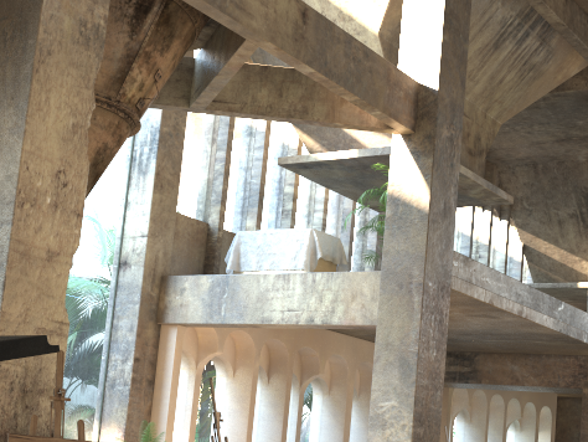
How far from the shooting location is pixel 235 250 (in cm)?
1620

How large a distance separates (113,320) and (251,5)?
257 inches

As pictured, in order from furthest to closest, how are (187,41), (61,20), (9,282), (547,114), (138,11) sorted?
(547,114) > (187,41) > (138,11) > (61,20) > (9,282)

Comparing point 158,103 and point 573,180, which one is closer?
point 158,103

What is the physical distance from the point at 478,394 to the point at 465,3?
1230cm

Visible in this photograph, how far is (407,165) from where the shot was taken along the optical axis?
44.9ft

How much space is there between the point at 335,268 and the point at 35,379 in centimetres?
910

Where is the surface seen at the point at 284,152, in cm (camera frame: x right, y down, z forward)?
(-17, -119, 1921)

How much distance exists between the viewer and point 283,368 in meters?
18.2

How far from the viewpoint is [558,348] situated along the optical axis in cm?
1869

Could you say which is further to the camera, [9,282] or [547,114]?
[547,114]

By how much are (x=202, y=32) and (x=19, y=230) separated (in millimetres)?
6121

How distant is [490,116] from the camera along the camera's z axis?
19485mm

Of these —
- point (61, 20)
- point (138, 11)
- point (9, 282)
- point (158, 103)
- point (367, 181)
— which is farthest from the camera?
point (367, 181)

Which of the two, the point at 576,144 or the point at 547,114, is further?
the point at 576,144

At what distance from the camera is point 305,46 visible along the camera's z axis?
464 inches

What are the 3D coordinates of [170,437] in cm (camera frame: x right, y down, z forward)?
(-179, 315, 1563)

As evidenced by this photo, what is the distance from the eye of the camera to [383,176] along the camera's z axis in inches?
697

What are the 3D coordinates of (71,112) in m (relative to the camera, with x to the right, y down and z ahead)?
(-1.57, -0.76, 7.69)

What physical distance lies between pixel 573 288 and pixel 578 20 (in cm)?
928

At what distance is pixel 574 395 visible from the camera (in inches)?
1103

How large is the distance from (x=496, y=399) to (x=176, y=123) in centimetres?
1224

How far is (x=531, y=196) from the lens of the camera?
85.6 ft
